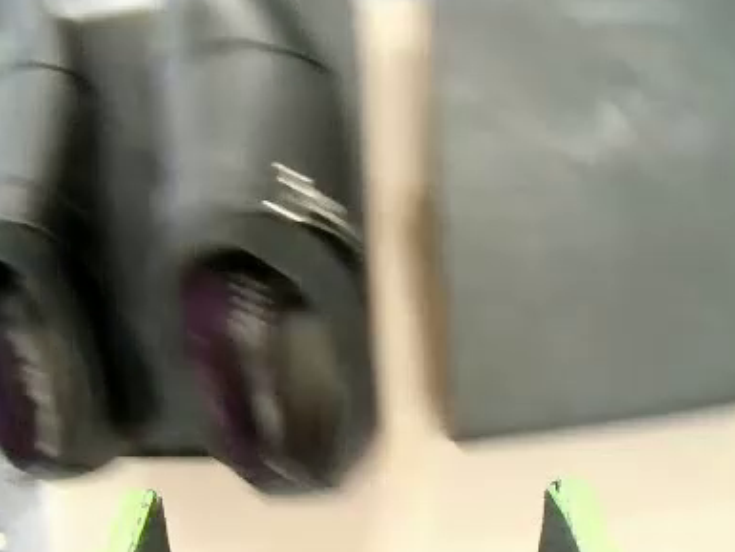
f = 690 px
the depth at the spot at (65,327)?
274 millimetres.
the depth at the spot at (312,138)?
289 millimetres.
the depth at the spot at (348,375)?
275 millimetres.
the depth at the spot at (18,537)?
1272 millimetres.
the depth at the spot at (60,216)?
285 millimetres.
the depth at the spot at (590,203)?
338 millimetres.
